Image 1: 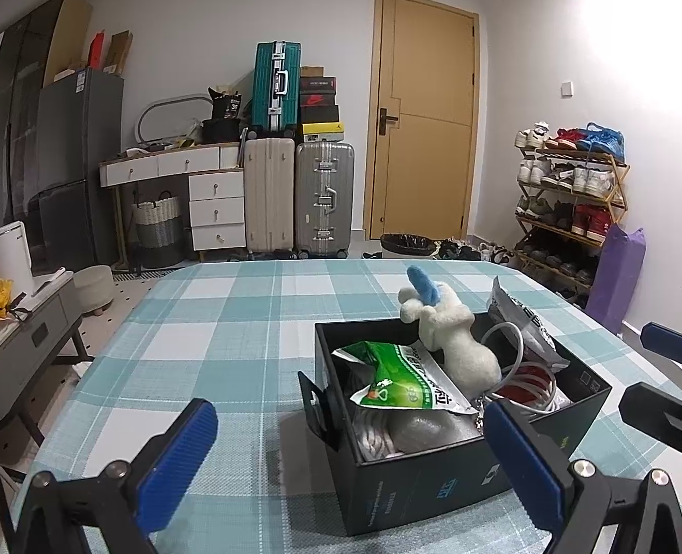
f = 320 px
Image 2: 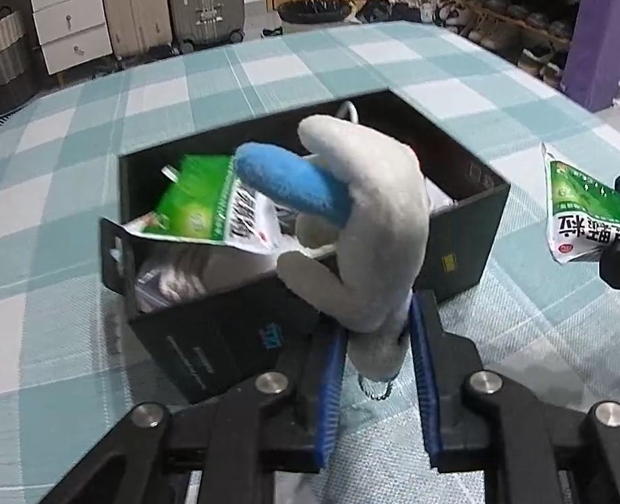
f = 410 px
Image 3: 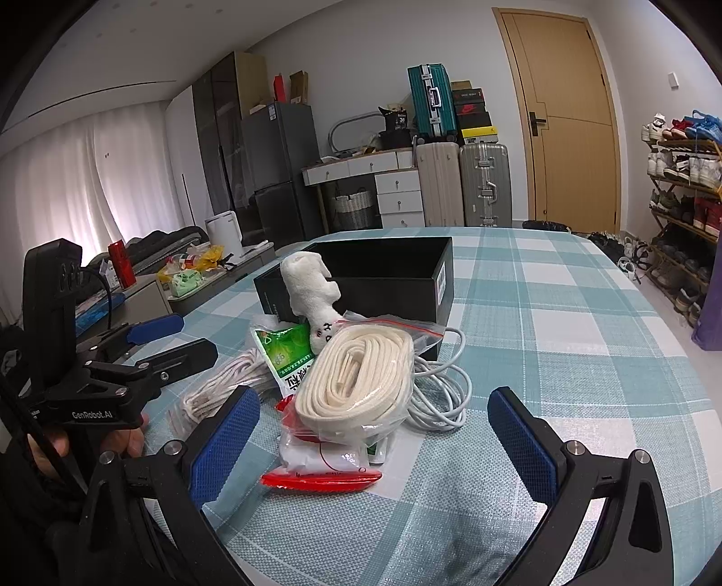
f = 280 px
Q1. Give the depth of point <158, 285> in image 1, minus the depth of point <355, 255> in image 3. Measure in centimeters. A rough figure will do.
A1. 12 centimeters

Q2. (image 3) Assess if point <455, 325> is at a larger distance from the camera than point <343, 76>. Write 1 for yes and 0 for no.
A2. 0

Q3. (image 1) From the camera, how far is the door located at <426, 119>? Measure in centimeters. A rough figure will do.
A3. about 224 centimeters

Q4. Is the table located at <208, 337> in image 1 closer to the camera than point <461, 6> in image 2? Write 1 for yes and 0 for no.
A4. 1

